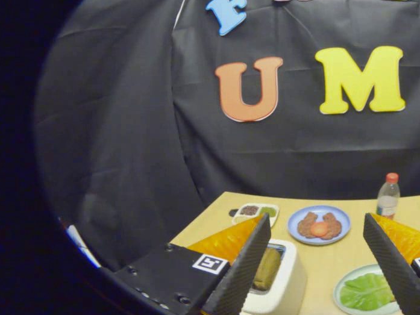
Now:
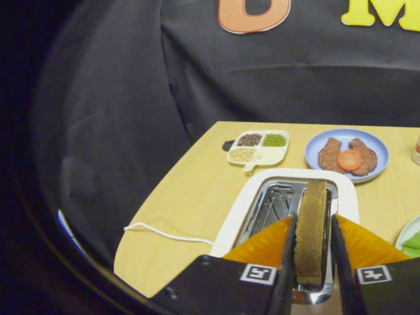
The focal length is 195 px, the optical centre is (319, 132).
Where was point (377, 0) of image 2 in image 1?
[349, 86]
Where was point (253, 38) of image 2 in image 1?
[251, 125]
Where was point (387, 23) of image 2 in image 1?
[359, 108]
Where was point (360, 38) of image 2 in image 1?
[336, 125]
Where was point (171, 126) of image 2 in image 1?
[186, 190]
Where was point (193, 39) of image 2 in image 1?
[201, 121]
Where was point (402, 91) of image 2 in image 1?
[376, 167]
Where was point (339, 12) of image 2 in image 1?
[318, 102]
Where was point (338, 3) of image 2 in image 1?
[316, 92]
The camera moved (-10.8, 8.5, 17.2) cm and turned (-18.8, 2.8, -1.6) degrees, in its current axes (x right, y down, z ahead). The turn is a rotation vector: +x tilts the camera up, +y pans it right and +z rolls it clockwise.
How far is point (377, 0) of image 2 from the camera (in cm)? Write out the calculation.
Same point in image 1: (349, 86)
Lens distortion: too large to triangulate
Depth by eye ≈ 51.3 cm
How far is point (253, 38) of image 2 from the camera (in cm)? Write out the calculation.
Same point in image 1: (251, 125)
Lens distortion: too large to triangulate
Depth by eye ≈ 60.0 cm
